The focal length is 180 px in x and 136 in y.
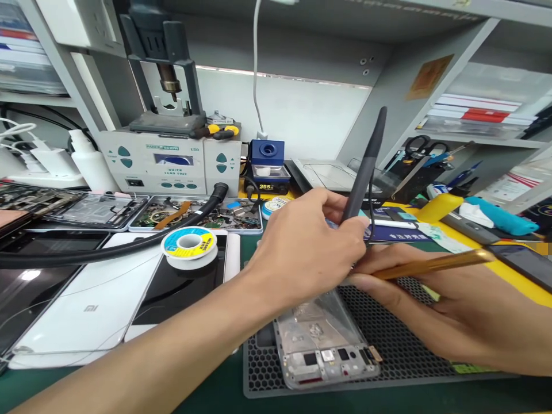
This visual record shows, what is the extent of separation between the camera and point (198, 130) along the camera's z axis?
24.9 cm

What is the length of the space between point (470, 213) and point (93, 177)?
0.67m

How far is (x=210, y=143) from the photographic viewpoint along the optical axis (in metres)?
0.24

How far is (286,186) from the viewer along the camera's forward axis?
37.6 cm

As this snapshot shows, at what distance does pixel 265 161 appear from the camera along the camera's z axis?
382mm

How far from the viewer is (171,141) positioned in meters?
0.23

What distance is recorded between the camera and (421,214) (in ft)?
1.26

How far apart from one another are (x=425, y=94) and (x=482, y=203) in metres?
0.30

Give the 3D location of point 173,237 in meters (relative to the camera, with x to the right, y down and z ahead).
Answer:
(-0.110, 0.043, 0.186)

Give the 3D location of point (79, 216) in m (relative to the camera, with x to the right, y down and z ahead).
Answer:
(-0.269, 0.017, 0.224)

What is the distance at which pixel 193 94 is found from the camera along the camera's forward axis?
251 millimetres

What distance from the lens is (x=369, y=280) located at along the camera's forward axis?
5.45 inches

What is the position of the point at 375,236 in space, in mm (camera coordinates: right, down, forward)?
(155, 61, 309)

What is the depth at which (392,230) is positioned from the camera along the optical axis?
0.33 m

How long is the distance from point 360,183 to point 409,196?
33.7 cm

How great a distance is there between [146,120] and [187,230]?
21.0 cm

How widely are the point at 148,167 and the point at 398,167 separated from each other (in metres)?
0.44
